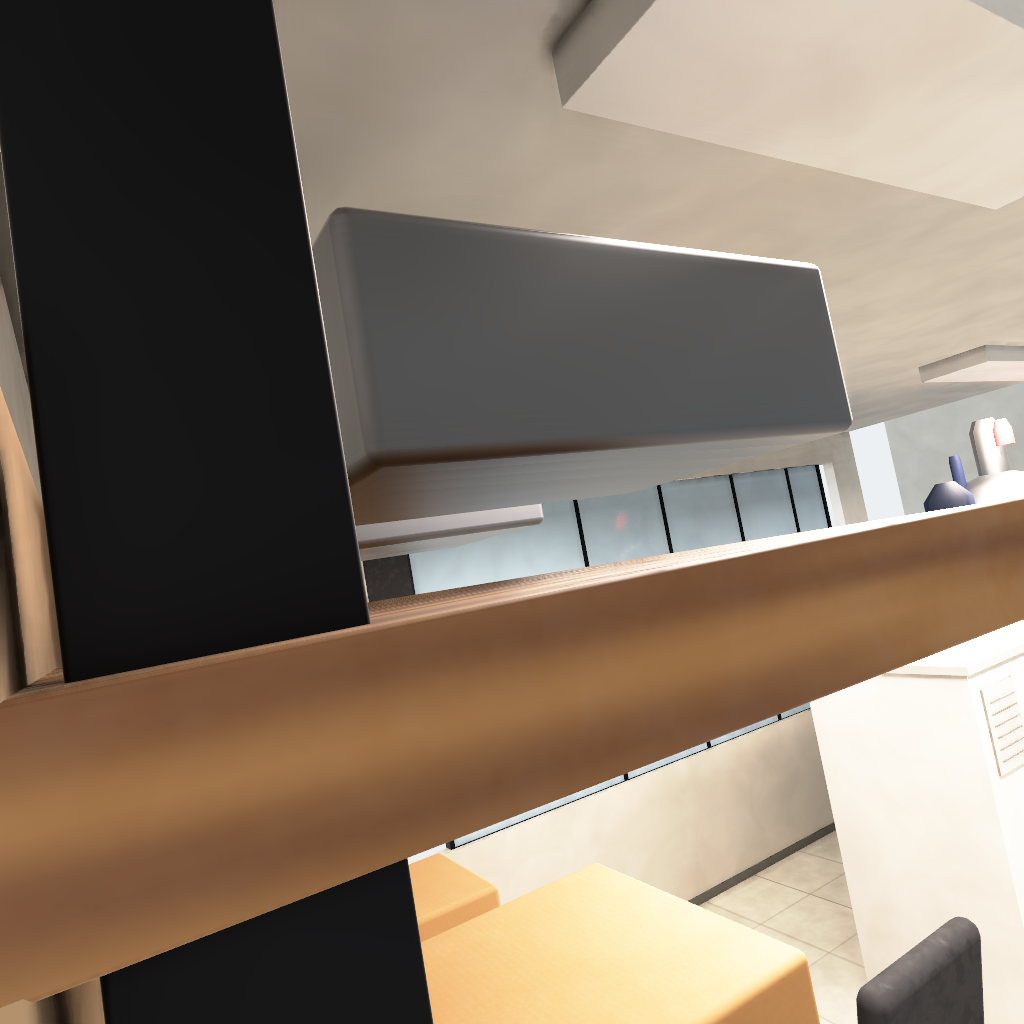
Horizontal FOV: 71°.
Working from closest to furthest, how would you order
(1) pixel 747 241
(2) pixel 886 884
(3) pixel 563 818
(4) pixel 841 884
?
(1) pixel 747 241 < (2) pixel 886 884 < (3) pixel 563 818 < (4) pixel 841 884

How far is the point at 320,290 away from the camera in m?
0.50

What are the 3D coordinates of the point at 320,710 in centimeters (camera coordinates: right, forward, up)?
(-4.8, 17.8, -5.0)

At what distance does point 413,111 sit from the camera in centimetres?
114.0

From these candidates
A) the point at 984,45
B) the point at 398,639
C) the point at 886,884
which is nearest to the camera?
the point at 398,639

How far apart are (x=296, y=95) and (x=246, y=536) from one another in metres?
1.09

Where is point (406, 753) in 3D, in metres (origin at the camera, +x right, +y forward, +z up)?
(-0.028, 0.187, -0.063)

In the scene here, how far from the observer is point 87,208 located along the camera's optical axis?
0.20 metres

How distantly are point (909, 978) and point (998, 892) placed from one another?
1.73 meters

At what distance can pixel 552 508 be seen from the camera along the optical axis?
490.2cm

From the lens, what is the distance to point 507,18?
0.98 m

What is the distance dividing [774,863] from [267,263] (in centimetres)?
610.9

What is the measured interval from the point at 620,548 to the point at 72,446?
198.82 inches

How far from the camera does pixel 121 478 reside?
18.9cm

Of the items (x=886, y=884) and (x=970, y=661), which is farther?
(x=886, y=884)

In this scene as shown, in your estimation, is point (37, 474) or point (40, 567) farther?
point (37, 474)

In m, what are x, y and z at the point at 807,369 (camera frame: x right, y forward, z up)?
(0.288, 0.694, 0.139)

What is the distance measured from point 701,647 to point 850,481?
7.02 meters

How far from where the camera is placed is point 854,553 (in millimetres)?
296

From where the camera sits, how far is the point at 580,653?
22.0 centimetres

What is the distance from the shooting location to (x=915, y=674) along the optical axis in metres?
3.25

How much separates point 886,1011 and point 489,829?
113.08 inches

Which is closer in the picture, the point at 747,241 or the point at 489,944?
the point at 489,944
